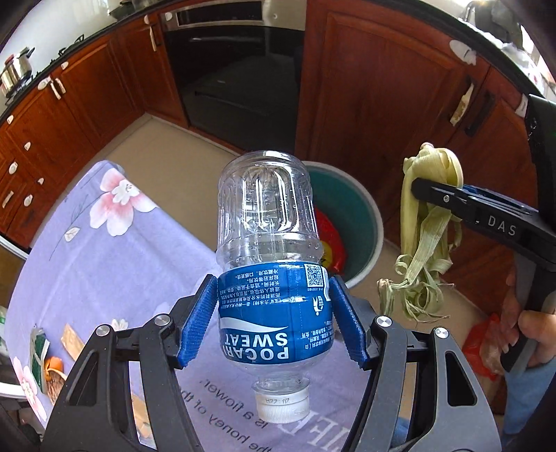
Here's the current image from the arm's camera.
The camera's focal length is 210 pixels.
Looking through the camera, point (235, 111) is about 666 mm away.
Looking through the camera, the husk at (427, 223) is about 147 mm away.
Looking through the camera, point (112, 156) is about 1012 mm away.
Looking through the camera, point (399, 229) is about 598 mm away.
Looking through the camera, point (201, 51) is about 489 mm away.
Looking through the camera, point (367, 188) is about 573 mm away.
